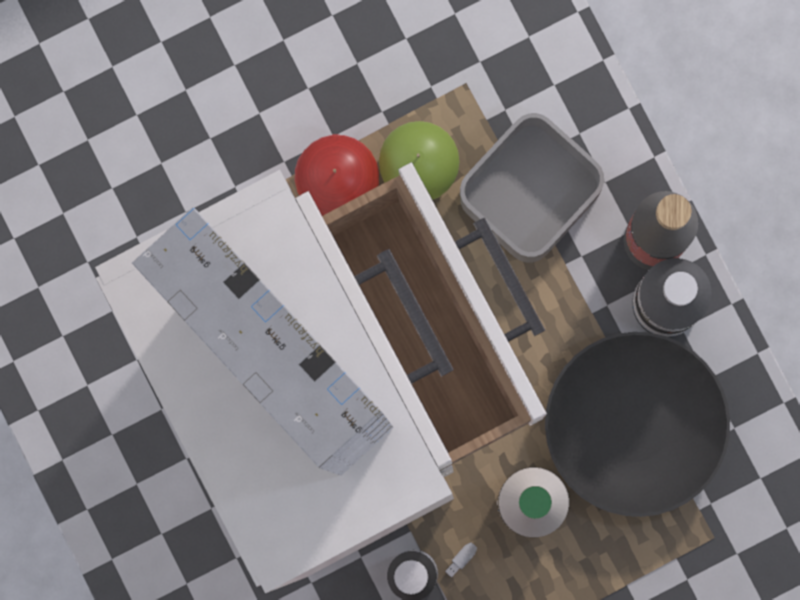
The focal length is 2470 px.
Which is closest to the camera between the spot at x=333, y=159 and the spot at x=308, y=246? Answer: spot at x=308, y=246
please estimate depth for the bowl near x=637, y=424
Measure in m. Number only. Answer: 2.40
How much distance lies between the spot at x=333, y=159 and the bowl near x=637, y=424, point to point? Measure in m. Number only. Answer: 0.39
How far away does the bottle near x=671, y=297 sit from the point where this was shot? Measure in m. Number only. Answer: 2.25
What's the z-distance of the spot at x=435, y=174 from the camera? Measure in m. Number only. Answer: 2.36
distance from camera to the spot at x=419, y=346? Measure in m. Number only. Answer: 2.14
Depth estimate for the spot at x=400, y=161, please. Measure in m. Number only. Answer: 2.36
